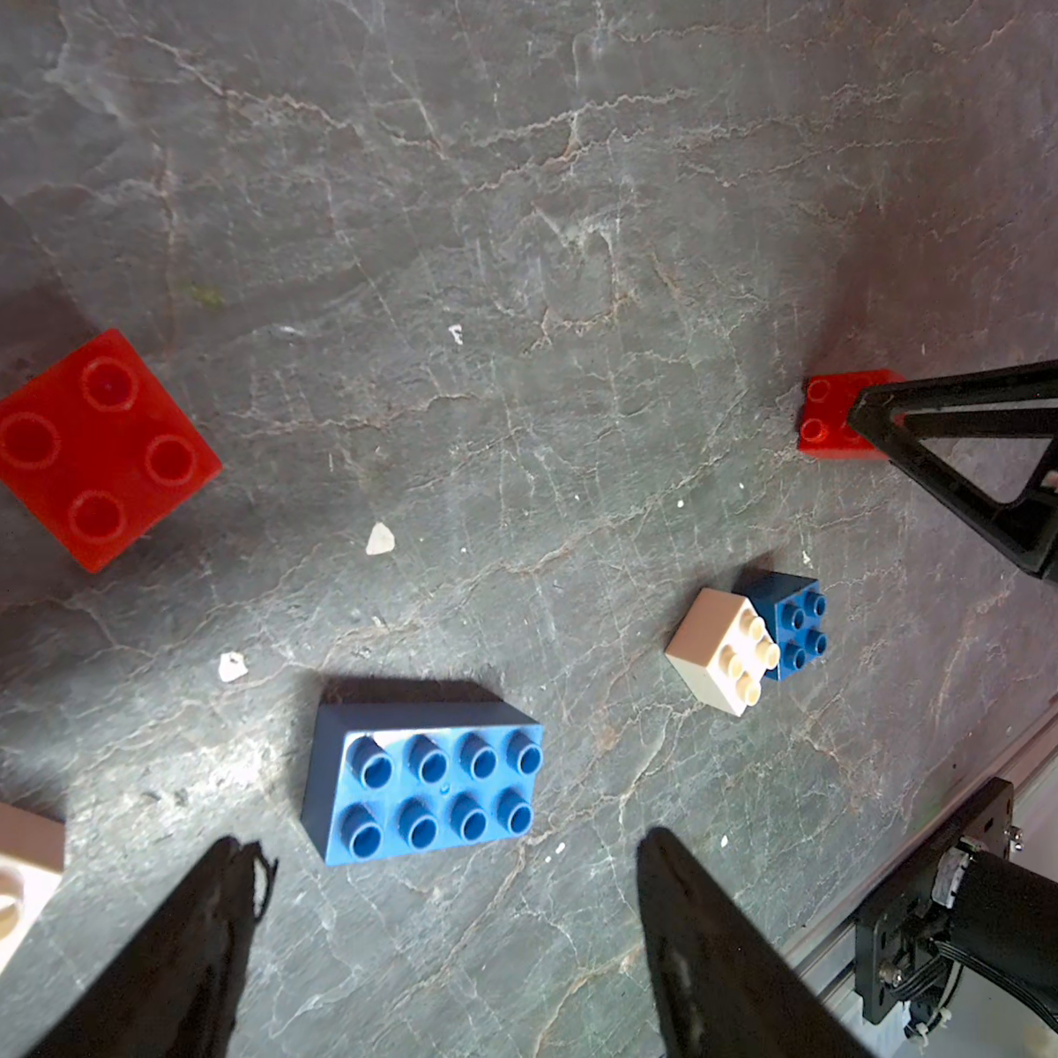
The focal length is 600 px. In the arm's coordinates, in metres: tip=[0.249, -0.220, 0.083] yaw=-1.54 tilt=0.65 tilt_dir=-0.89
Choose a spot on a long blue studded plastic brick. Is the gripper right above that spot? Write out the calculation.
Long blue studded plastic brick: pixel (423, 777)
Where the gripper would land: (300, 707)
Offset right in the picture ≈ 0.025 m
Offset up in the picture ≈ -0.016 m
Picture right, in the arm's axes = (cos(yaw), sin(yaw)) = (cos(-1.54), sin(-1.54)) = (0.031, -1.000)
Picture up, in the arm's axes = (-sin(yaw), cos(yaw)) = (1.000, 0.031)
Move = offset right × picture right + offset up × picture up = 0.025 × (0.031, -1.000) + (-0.016) × (1.000, 0.031) = (-0.015, -0.025) m
New position = tip + move = (0.249, -0.220) + (-0.015, -0.025) = (0.234, -0.245) m
Distance to move = √((-0.015)² + (-0.025)²) = 0.029 m
Lined up (within 0.02 m)? 0.029 ≥ 0.02, so no
